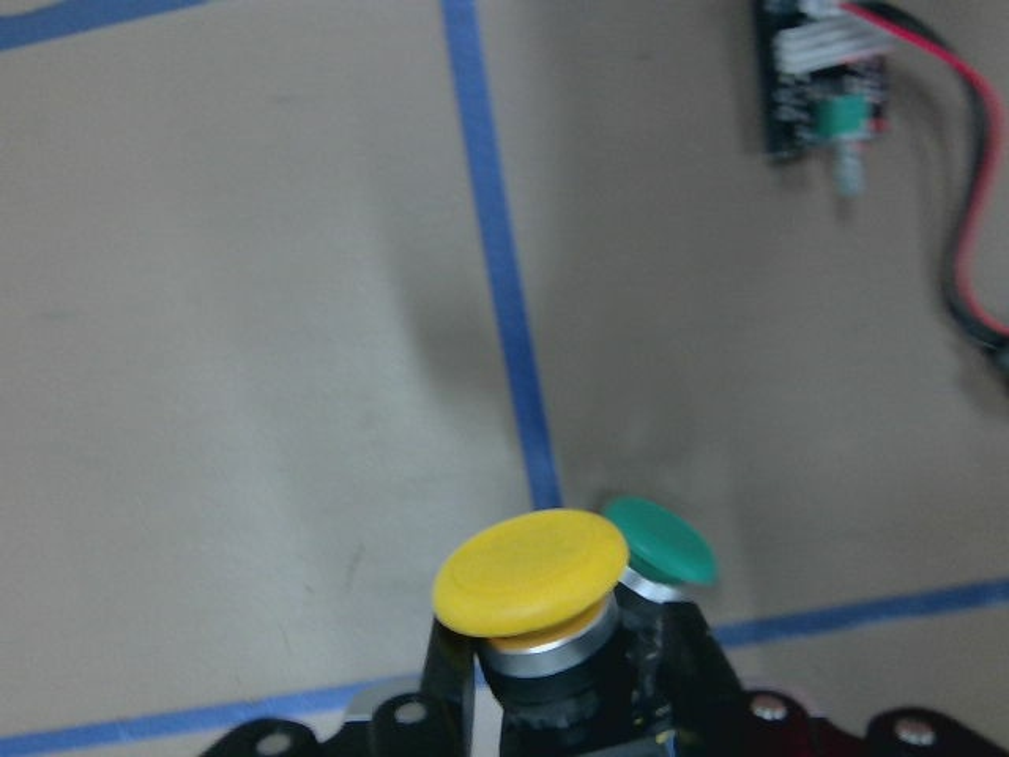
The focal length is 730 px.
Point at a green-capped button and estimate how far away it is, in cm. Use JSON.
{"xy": [670, 552], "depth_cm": 21.5}
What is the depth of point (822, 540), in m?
0.248
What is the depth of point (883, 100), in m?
0.216
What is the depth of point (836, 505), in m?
0.245
